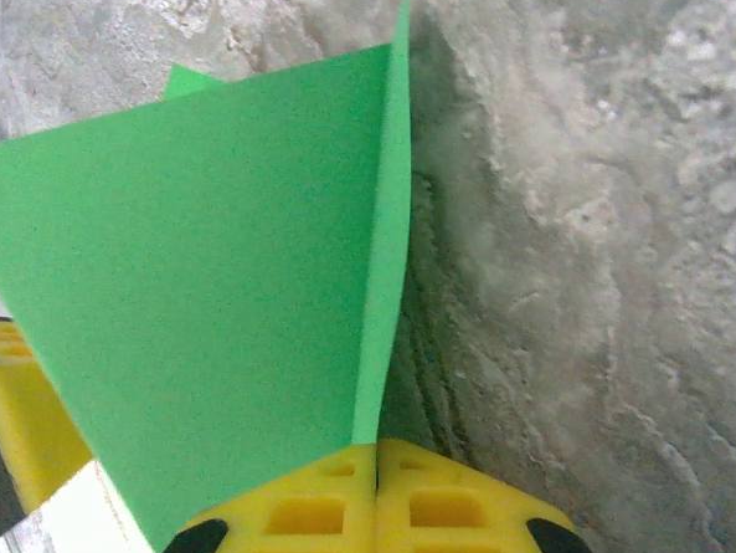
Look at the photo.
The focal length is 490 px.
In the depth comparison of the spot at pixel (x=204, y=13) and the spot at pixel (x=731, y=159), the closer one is the spot at pixel (x=731, y=159).
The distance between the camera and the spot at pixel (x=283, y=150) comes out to 8.8 centimeters.
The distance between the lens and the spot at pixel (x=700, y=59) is 6.2 centimeters.
